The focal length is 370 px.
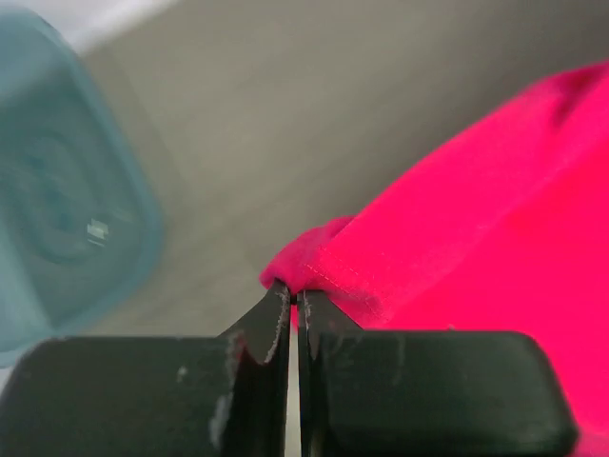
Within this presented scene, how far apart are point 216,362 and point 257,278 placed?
40.5 centimetres

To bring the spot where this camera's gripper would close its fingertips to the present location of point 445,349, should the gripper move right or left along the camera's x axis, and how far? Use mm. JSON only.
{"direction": "right", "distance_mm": 16}

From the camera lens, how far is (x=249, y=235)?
44.2 centimetres

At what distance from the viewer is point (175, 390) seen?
3.1 centimetres

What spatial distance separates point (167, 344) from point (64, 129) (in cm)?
55.6

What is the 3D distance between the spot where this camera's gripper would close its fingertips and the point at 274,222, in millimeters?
297

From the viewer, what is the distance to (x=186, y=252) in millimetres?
444

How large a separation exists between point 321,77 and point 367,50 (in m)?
0.069

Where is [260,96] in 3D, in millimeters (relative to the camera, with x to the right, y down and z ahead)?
(-57, -170, 472)

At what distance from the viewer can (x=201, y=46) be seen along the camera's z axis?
49.0 cm

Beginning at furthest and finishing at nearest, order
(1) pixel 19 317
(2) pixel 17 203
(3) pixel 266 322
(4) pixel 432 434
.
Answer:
(2) pixel 17 203 → (1) pixel 19 317 → (3) pixel 266 322 → (4) pixel 432 434

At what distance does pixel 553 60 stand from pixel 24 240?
0.692 meters

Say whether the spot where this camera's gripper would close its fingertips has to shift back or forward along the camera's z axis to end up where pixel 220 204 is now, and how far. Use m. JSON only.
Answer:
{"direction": "forward", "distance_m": 0.302}

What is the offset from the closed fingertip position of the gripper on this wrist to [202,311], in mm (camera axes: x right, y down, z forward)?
(-116, 75, 281)

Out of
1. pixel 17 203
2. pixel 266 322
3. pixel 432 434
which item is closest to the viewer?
pixel 432 434

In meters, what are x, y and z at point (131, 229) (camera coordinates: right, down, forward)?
(-0.211, -0.001, 0.453)

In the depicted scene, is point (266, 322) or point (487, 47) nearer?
point (266, 322)

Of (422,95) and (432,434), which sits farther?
(422,95)

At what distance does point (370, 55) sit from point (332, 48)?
0.050 m

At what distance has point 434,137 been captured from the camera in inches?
17.67

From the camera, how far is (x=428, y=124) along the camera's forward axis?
1.482ft

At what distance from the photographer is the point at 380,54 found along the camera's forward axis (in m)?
0.472

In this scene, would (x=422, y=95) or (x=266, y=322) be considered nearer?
(x=266, y=322)

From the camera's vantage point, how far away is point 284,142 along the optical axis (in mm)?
459

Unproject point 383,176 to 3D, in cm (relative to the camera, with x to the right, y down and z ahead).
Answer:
(9.3, -6.4, 44.4)

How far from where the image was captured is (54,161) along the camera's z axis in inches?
18.65

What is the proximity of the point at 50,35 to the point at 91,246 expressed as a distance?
25.4 cm
